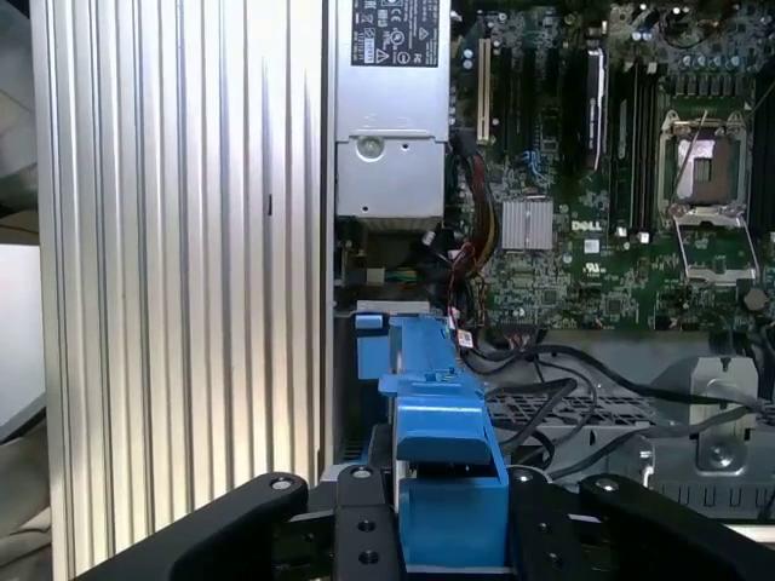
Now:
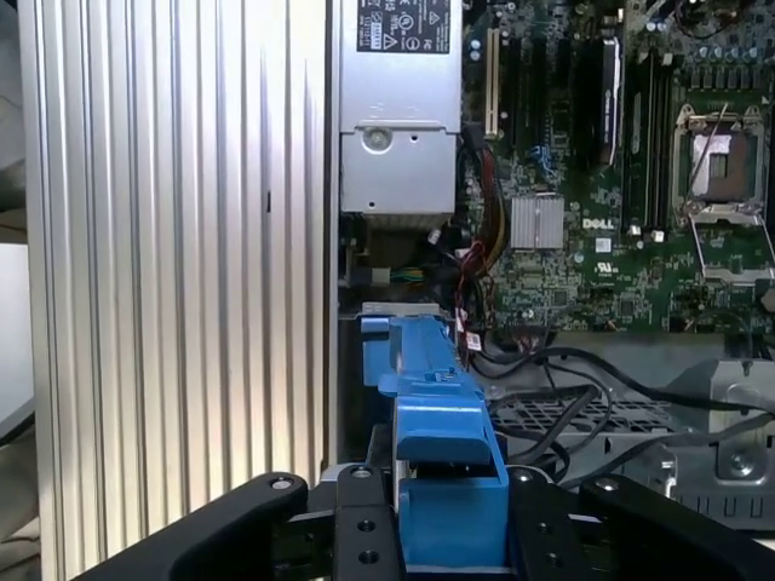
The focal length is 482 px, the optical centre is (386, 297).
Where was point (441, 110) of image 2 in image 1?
[430, 120]
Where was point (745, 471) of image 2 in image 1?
[724, 462]
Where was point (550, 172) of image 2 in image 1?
[539, 176]
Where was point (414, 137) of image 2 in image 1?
[405, 145]
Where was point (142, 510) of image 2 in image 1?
[149, 504]
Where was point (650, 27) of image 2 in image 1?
[636, 36]
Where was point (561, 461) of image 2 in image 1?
[546, 452]
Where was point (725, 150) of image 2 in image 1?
[709, 155]
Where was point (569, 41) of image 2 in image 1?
[558, 50]
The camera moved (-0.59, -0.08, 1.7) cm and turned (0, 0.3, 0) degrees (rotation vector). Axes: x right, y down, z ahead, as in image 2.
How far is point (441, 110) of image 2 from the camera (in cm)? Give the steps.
Match in image 1: (430, 120)
Lens distortion: small
With the camera's turn undone = (430, 120) rotated by (0, -0.3, 0) degrees = (427, 120)
Parallax in x = 427 - 441 = -14 px
Pixels from centre = 427 - 386 = 41 px
Depth = (focal length * move right - pixels from centre * move ahead) / parallax = (482 * (-0.59) - 41 * 1.7) / (-14) = (-284.38 - 69.7) / (-14) = -354.08 / (-14) = 25.3 cm
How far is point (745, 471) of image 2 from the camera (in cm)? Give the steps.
Match in image 1: (724, 462)
Lens distortion: small
With the camera's turn undone = (724, 462) rotated by (0, -0.3, 0) degrees = (720, 461)
Parallax in x = 720 - 745 = -25 px
Pixels from centre = 720 - 386 = 334 px
Depth = (focal length * move right - pixels from centre * move ahead) / parallax = (482 * (-0.59) - 334 * 1.7) / (-25) = (-284.38 - 567.8) / (-25) = -852.18 / (-25) = 34.1 cm
